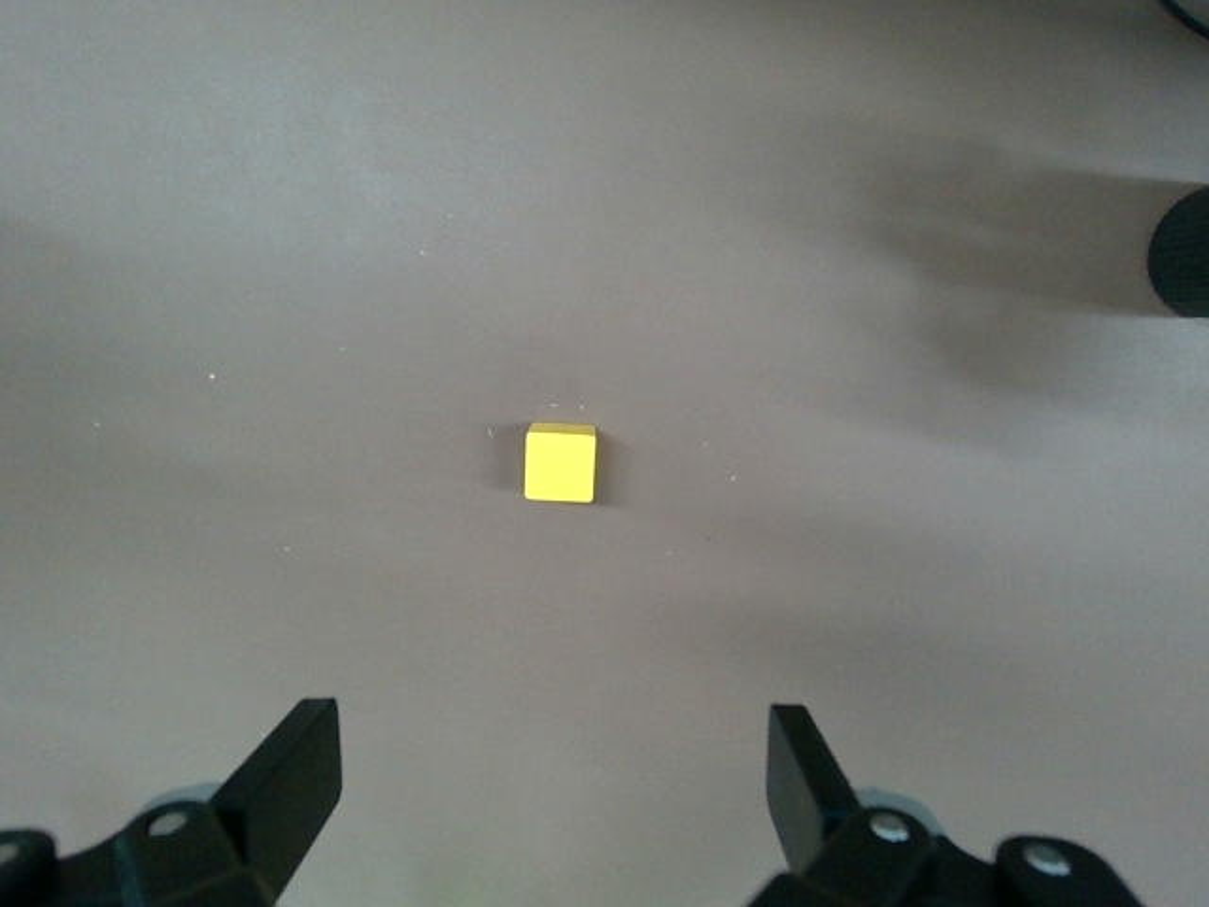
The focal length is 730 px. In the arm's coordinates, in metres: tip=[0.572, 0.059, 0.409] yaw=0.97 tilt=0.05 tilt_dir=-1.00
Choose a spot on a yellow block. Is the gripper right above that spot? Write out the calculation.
Yellow block: pixel (560, 452)
Spot straight below the gripper: (600, 446)
Offset right in the image ≈ -0.028 m
Offset up in the image ≈ 0.004 m
Image right, in the arm's axes = (cos(yaw), sin(yaw)) = (cos(0.97), sin(0.97)) = (0.565, 0.825)
Image up, in the arm's axes = (-sin(yaw), cos(yaw)) = (-0.825, 0.565)
Move = offset right × image right + offset up × image up = -0.028 × (0.565, 0.825) + 0.004 × (-0.825, 0.565) = (-0.019, -0.021) m
Goal = tip + move = (0.572, 0.059) + (-0.019, -0.021) = (0.553, 0.038) m
Distance to move = √((-0.019)² + (-0.021)²) = 0.028 m
Lined up (within 0.02 m)? 0.028 ≥ 0.02, so no
